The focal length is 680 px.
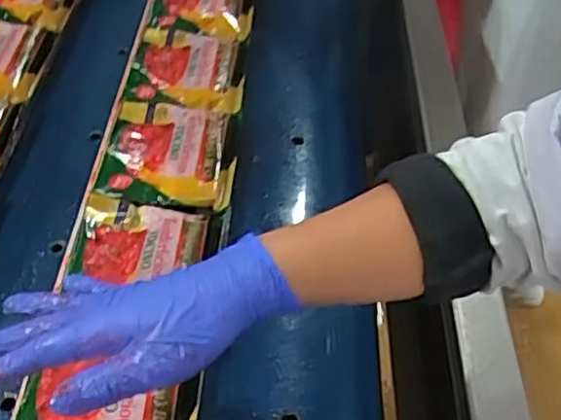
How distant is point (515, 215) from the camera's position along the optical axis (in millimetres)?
381

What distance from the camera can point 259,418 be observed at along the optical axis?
526mm

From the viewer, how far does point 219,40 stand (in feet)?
2.767

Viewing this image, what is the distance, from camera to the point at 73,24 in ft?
3.090

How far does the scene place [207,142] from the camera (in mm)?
712

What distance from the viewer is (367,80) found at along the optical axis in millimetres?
1181

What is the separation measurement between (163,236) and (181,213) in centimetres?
3.7

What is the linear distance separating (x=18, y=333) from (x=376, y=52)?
90.5 centimetres

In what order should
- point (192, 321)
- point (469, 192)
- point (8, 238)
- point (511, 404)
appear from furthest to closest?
1. point (8, 238)
2. point (511, 404)
3. point (469, 192)
4. point (192, 321)

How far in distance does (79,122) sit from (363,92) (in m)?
0.559

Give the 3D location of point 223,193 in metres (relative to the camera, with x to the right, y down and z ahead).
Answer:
(-0.056, -0.016, 0.664)

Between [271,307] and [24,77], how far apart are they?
594 mm

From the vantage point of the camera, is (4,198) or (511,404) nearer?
(511,404)

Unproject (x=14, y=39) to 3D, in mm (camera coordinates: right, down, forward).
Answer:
(-361, -231, 908)

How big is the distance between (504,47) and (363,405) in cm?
67.9

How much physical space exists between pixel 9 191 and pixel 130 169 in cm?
13.1

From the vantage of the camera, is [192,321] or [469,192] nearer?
[192,321]

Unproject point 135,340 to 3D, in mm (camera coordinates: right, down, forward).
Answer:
(-76, 68, 352)

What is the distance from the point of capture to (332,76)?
111.6 cm

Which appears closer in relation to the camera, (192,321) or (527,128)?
(192,321)

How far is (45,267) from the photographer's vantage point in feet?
2.086

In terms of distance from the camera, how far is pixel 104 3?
982mm

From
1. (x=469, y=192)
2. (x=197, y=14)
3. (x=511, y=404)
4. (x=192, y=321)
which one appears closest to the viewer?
(x=192, y=321)
